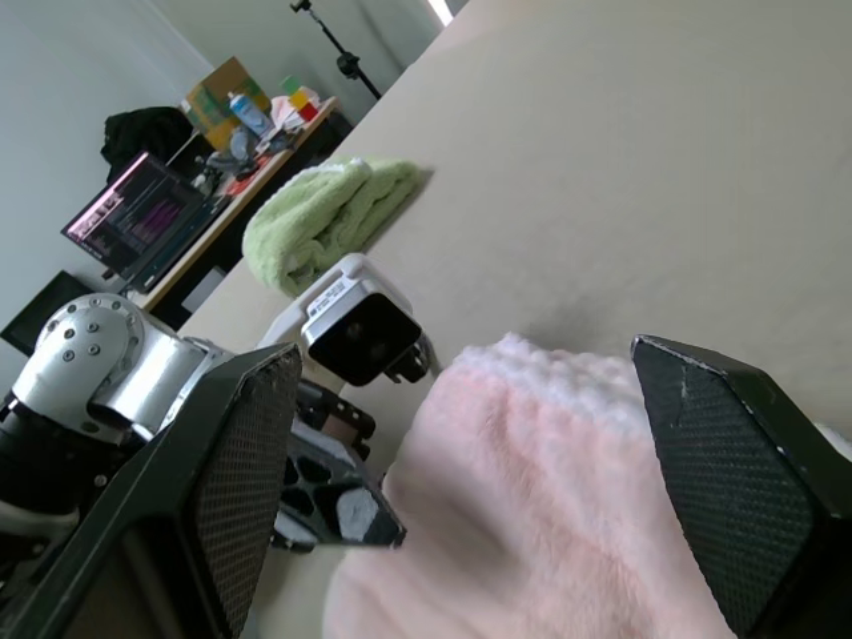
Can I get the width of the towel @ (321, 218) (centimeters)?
That'd be about 15.9 centimeters.

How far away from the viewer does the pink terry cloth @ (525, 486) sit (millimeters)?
About 172 millimeters from the camera.

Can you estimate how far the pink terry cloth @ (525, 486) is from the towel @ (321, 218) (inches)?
Best guess: 13.2 inches.

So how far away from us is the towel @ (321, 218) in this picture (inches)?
17.8 inches from the camera.

